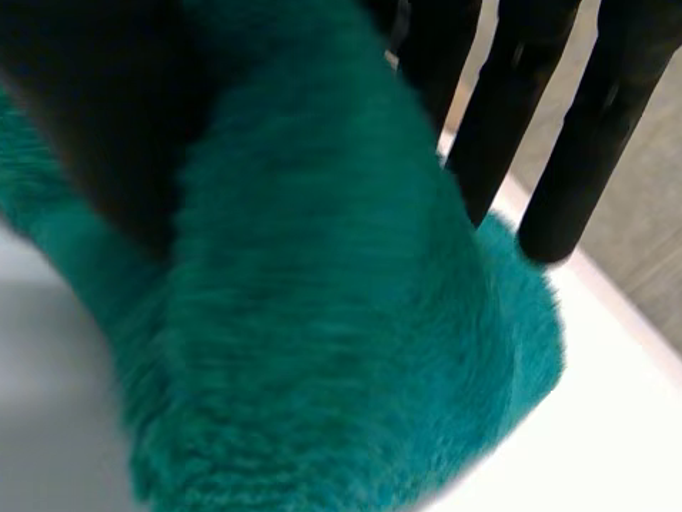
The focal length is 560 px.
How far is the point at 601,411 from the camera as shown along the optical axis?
0.913 feet

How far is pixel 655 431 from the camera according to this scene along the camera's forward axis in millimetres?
315

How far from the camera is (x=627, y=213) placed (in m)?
0.62

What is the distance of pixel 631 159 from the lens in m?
0.63

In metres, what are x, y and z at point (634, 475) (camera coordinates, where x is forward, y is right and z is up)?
(0.246, 0.133, -0.100)

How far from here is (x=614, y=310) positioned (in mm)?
502

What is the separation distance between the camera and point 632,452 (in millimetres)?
266

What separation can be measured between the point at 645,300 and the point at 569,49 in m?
0.32

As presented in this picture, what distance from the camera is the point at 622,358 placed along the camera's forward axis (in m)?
0.39

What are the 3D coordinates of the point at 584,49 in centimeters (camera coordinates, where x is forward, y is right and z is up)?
(68.0, 29.8, 25.3)

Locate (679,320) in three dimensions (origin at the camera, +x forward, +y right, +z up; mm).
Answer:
(574, 357, -68)

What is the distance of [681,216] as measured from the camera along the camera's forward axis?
0.59 m

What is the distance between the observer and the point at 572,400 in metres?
0.27

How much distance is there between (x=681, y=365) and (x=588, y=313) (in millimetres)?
194
